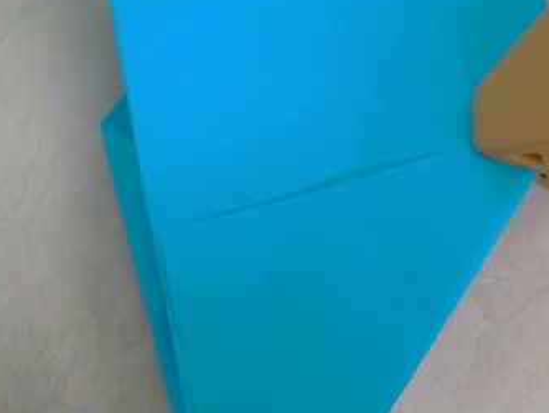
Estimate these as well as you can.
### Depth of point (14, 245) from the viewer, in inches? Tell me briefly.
Point (14, 245) is at a depth of 6.8 in.

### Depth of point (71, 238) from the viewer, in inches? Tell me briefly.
Point (71, 238) is at a depth of 7.0 in.

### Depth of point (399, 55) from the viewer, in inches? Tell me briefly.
Point (399, 55) is at a depth of 5.5 in.

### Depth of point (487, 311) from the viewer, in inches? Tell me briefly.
Point (487, 311) is at a depth of 8.1 in.

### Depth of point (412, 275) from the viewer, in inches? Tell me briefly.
Point (412, 275) is at a depth of 5.2 in.

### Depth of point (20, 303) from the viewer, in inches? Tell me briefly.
Point (20, 303) is at a depth of 6.6 in.

